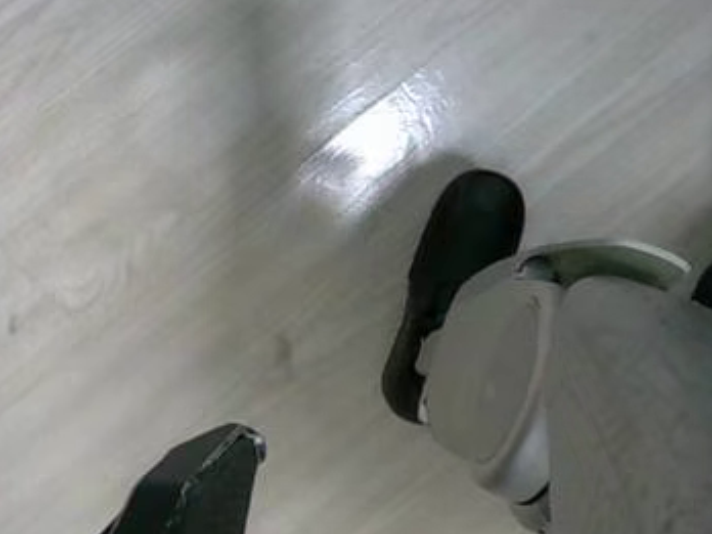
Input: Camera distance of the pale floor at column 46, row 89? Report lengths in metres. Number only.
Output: 0.590
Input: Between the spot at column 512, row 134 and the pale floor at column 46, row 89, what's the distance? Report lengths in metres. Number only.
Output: 0.324
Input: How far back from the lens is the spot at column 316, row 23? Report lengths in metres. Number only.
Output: 0.582
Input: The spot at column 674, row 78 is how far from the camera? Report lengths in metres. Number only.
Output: 0.587
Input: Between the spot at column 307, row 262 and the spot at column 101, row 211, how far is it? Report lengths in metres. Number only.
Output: 0.148
